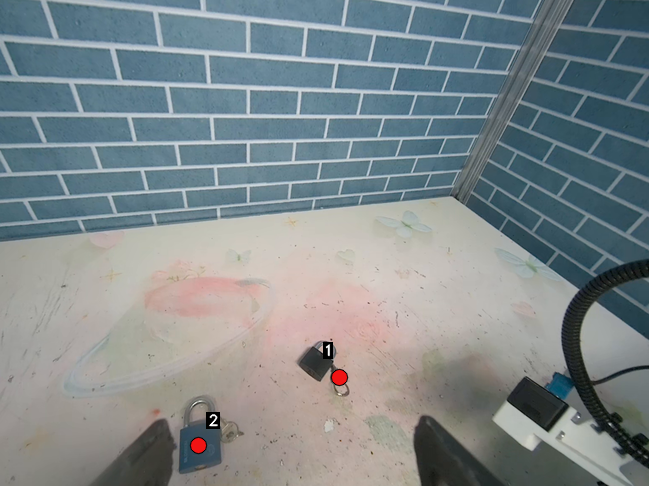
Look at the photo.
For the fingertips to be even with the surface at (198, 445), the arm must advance 4.3 inches.
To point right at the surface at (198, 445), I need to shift 3.4 inches left and 6.9 inches down.
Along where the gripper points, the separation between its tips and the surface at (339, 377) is 7.4 inches.
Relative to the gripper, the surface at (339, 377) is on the right.
